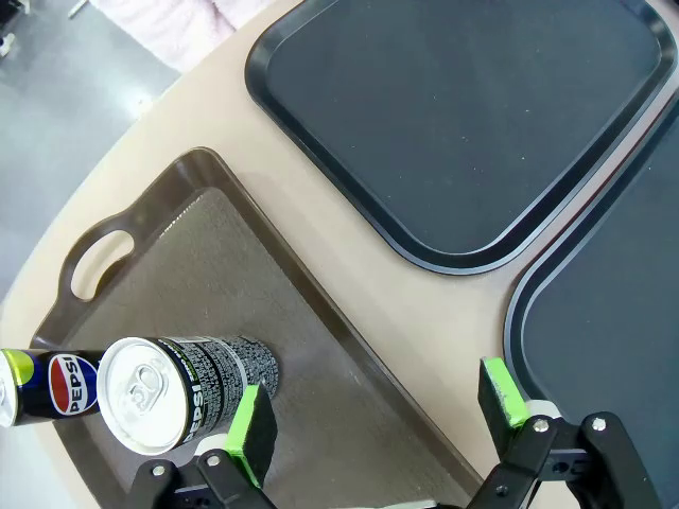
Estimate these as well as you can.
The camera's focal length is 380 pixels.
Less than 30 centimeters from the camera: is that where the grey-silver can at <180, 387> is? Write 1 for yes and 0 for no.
1
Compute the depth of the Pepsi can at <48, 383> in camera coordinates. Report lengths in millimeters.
around 187 millimeters
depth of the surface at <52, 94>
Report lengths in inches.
around 47.9 inches
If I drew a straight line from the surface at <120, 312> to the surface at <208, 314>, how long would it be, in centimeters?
around 8.9 centimeters
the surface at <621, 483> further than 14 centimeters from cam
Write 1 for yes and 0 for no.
0
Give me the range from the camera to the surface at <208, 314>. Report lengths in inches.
around 10.4 inches
